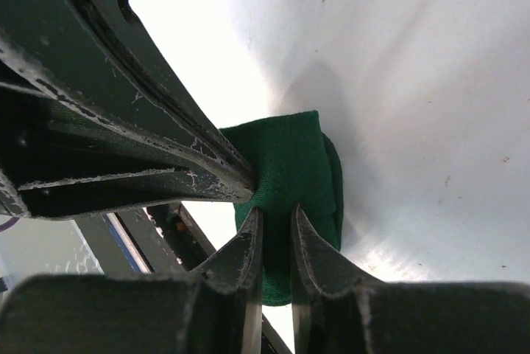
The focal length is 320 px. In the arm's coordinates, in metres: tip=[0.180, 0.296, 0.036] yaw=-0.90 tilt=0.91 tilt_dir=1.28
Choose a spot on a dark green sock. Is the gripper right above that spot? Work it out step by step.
Dark green sock: pixel (283, 144)
Where the gripper would land: (310, 200)
Gap right in the picture ≈ 0.007 m, after correcting for the viewing angle (in raw pixels, the point is left of the landing spot)
Gap up in the picture ≈ 0.033 m
Picture right, in the arm's axes = (cos(yaw), sin(yaw)) = (cos(-0.90), sin(-0.90)) = (0.622, -0.783)
Picture up, in the arm's axes = (-sin(yaw), cos(yaw)) = (0.783, 0.622)
Move = gap right × picture right + gap up × picture up = 0.007 × (0.622, -0.783) + 0.033 × (0.783, 0.622) = (0.030, 0.015) m
Target = tip + move = (0.180, 0.296) + (0.030, 0.015) = (0.210, 0.311) m
Distance to move = √(0.030² + 0.015²) = 0.034 m
Lined up (within 0.02 m)? 0.034 ≥ 0.02, so no
